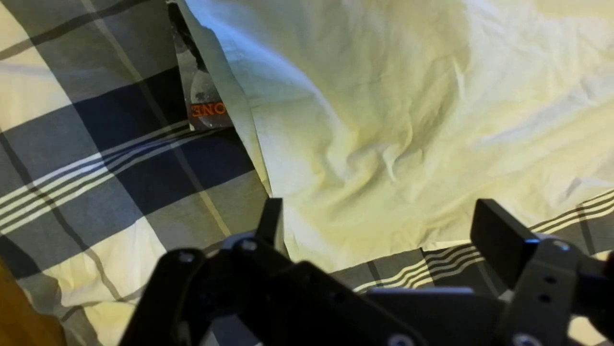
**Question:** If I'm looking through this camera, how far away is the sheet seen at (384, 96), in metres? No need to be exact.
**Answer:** 0.38 m, roughly.

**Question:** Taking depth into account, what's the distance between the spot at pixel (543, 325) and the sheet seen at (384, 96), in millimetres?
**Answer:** Close to 333 mm.

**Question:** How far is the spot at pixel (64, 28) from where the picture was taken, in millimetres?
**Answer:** Close to 385 mm.

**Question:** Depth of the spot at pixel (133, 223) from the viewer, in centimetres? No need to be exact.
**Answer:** It's about 42 cm away.

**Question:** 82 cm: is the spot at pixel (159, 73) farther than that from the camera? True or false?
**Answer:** false

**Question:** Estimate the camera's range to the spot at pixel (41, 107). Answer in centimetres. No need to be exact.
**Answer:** I'd estimate 39 cm.

